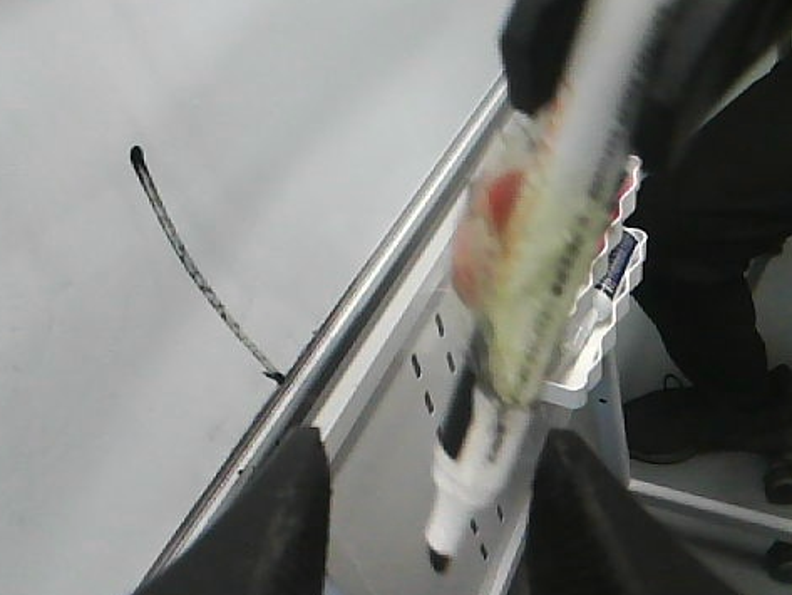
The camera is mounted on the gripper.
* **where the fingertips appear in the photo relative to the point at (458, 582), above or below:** Above
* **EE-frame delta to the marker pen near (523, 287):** Right 1cm; up 2cm; forward 2cm
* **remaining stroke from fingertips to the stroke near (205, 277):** 23cm
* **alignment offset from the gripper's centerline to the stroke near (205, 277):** Left 9cm; down 6cm
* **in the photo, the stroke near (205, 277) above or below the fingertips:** Above
